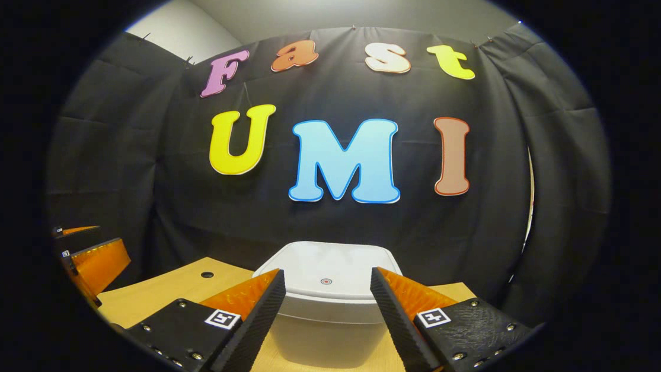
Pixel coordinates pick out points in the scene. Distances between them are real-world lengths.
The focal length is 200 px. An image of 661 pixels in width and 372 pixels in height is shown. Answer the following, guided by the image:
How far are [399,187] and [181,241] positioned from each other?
1007 millimetres

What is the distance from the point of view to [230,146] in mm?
631

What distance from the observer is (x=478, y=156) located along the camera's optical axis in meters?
0.514

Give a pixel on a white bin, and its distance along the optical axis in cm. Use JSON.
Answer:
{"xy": [326, 309], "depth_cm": 16.3}

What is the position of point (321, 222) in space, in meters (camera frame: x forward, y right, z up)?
(0.589, -0.030, -0.130)

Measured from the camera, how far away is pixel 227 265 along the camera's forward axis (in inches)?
26.41

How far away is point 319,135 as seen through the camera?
0.573 m

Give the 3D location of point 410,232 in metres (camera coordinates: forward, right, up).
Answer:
(0.566, 0.265, -0.174)

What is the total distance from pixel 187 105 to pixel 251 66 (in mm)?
407

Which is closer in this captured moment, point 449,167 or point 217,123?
point 449,167

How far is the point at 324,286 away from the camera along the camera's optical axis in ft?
0.611

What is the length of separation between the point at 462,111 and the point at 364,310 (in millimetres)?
729

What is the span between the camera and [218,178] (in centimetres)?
64.3

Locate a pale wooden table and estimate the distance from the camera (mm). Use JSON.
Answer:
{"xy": [195, 282], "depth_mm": 454}

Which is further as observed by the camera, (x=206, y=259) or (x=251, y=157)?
(x=206, y=259)

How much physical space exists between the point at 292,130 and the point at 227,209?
417mm

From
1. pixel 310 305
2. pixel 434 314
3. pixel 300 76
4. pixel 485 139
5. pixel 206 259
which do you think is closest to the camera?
pixel 434 314

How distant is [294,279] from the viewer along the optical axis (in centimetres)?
20.1

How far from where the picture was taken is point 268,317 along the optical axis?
85 millimetres
